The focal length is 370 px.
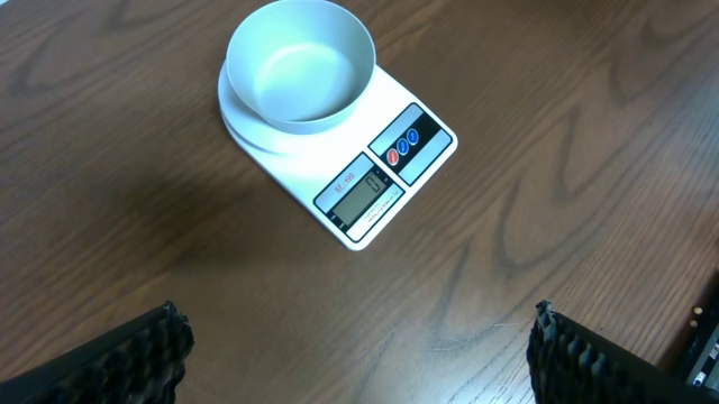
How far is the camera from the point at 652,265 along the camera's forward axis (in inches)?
13.69

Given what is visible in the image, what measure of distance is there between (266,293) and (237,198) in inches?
3.68

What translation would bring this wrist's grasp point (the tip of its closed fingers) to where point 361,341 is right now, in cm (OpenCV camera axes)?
(0.0, 8.7, 21.9)

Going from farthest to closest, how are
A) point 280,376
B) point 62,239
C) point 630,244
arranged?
point 630,244, point 62,239, point 280,376

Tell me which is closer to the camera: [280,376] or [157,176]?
[280,376]

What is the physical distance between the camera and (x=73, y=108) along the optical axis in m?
0.361

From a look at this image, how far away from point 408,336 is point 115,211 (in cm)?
29.0

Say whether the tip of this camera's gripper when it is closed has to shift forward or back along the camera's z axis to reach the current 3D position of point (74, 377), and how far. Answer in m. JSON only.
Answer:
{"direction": "back", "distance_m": 0.033}

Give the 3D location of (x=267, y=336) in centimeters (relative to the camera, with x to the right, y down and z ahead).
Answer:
(-8.0, 11.5, 31.1)

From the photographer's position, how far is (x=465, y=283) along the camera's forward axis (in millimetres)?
333

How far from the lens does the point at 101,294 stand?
31.3 centimetres

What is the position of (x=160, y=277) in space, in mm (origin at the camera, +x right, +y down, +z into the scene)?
(-178, 67, 320)

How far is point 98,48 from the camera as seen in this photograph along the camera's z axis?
38.2 centimetres

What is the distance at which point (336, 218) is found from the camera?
1.066ft

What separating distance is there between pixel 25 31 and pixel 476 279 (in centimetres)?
52.8

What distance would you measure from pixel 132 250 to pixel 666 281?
0.499m

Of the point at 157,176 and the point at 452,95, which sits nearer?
the point at 157,176

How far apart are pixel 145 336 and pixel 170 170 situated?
1.003 ft

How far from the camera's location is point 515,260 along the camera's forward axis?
0.342 metres

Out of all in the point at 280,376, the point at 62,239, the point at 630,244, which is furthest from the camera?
the point at 630,244

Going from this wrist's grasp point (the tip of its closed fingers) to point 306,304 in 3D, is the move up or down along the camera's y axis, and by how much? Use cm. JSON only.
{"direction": "down", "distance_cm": 5.7}

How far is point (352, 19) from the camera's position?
0.309 meters

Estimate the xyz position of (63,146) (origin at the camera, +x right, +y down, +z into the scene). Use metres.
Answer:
(-0.289, -0.054, 0.350)

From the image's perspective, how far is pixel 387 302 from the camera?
325 millimetres

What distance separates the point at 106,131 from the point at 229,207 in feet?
0.488

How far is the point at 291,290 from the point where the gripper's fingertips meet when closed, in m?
0.240
